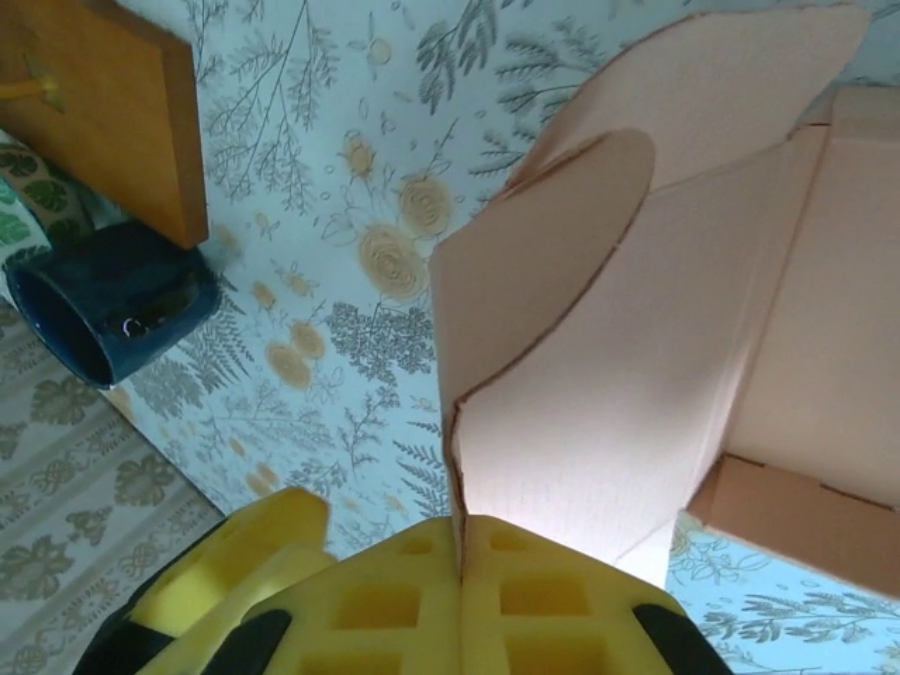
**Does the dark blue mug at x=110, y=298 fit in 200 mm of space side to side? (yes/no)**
Yes

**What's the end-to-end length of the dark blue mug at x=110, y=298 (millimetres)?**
I make the dark blue mug at x=110, y=298 about 114 mm.

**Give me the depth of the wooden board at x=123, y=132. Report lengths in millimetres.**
Maybe 303 mm.

